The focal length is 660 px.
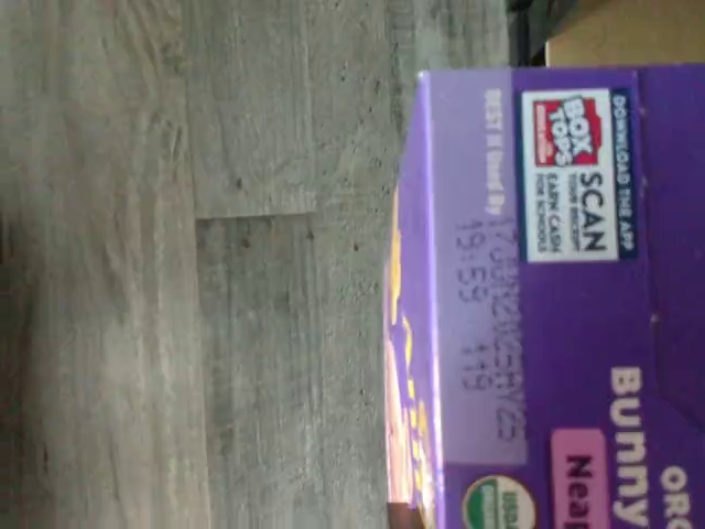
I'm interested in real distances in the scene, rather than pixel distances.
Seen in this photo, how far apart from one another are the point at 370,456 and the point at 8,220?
0.979 ft

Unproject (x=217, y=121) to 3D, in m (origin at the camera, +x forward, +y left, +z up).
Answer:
(0.466, 0.101, 0.108)

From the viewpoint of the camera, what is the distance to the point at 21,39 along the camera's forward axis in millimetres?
464

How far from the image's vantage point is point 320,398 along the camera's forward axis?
18.22 inches

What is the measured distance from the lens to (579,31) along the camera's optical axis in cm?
39.6

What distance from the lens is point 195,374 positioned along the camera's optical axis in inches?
18.16

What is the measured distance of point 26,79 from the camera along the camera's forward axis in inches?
18.26

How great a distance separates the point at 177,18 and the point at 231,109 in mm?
74

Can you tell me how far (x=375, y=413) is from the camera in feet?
1.52

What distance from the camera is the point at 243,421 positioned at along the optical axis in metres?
0.46

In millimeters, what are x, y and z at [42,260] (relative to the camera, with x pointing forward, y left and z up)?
(461, 220, 11)

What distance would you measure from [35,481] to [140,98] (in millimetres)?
272

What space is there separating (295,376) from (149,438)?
108mm

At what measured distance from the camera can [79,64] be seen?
465 millimetres

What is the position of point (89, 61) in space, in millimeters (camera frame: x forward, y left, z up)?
(465, 189, 150)

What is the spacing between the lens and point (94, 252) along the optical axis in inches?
18.19

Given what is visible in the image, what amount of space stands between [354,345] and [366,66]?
0.20 meters

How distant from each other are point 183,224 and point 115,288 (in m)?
0.06
